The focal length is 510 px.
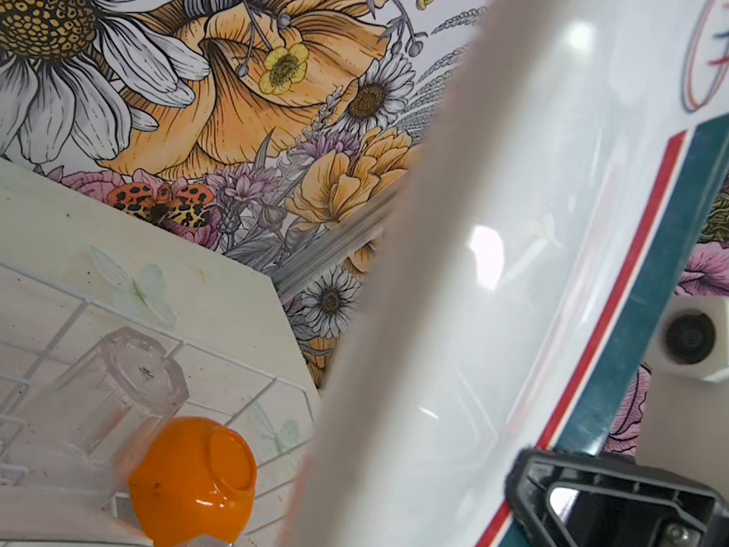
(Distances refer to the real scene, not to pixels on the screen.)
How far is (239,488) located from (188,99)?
388 mm

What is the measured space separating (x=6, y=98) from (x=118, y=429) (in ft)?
1.131

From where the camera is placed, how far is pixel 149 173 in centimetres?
61.0

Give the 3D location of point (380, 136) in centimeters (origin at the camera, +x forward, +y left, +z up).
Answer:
(77.1, -1.9, 18.5)

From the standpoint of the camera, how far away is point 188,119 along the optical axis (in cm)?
57.9

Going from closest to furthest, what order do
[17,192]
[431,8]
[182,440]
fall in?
[182,440] → [17,192] → [431,8]

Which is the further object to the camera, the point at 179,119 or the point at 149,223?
the point at 149,223

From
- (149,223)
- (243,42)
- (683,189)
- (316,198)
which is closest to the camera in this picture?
(683,189)

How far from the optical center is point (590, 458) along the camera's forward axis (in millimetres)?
178

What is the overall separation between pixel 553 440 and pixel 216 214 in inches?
24.85

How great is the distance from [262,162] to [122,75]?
22.1 cm

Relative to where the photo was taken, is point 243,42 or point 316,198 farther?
point 316,198

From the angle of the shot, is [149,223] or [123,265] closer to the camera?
[123,265]

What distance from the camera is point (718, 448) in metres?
0.209

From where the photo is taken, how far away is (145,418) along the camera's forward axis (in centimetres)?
30.4

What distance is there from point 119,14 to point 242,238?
1.276 feet

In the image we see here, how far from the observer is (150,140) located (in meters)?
0.576

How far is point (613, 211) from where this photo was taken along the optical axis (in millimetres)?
159

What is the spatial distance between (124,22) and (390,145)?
424 mm

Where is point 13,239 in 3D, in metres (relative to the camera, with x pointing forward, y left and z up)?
(0.432, 0.314, 0.028)

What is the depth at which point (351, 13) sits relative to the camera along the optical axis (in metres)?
0.582

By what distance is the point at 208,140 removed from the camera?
61.9 centimetres

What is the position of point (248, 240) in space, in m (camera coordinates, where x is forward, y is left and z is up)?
(0.817, 0.190, 0.049)
